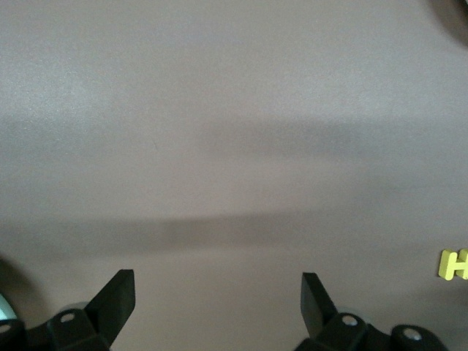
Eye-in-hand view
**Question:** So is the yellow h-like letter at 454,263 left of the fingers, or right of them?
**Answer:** Right for the yellow h-like letter at 454,263.

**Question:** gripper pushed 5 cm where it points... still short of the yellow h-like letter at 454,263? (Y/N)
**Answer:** Y

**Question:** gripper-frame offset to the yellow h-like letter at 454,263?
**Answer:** You'd move 23.4 cm to the right, 3.6 cm down and 12.2 cm forward.

